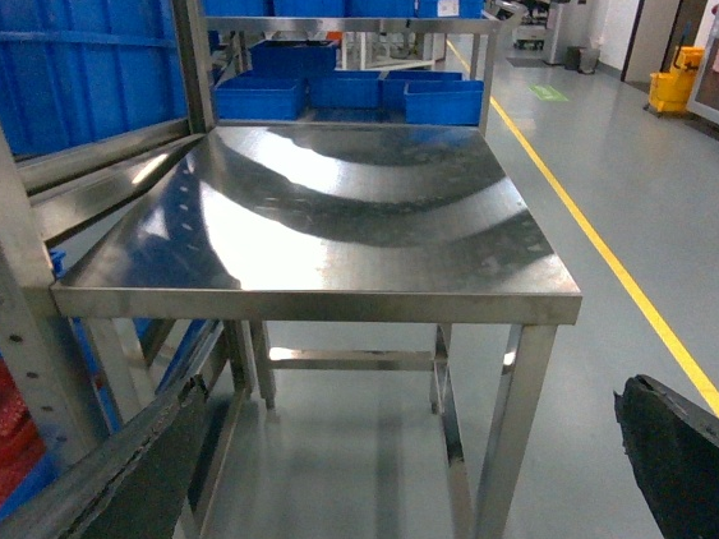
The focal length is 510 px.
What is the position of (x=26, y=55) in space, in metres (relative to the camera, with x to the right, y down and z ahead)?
(-0.461, -0.296, 0.711)

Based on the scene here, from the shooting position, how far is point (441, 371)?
4.209ft

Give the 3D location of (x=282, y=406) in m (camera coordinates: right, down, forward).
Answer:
(-0.217, 0.389, 1.443)

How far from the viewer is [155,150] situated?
2.771 ft

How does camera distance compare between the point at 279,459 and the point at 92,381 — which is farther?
the point at 279,459

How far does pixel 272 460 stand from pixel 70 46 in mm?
990

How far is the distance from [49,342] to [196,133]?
617 mm

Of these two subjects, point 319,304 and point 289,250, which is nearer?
point 319,304

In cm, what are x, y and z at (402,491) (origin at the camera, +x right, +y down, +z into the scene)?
(10.2, 52.3, 119.8)

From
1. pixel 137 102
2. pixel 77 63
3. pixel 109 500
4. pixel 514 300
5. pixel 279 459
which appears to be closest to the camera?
pixel 109 500

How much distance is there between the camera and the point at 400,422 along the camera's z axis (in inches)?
54.53

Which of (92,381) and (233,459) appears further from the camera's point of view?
(233,459)

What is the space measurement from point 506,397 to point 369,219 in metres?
0.28

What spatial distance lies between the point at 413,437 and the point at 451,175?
0.79 m

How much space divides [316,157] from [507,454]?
1.861ft

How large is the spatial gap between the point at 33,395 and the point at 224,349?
0.79 meters

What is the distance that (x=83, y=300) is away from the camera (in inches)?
20.45

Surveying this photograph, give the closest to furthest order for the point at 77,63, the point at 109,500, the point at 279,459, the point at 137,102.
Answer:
the point at 109,500
the point at 77,63
the point at 137,102
the point at 279,459

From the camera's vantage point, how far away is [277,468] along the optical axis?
4.136ft

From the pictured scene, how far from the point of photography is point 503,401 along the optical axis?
606 mm

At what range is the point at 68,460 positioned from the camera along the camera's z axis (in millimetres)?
600

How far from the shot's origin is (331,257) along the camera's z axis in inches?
22.91

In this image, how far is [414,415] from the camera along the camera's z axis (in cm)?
140.8
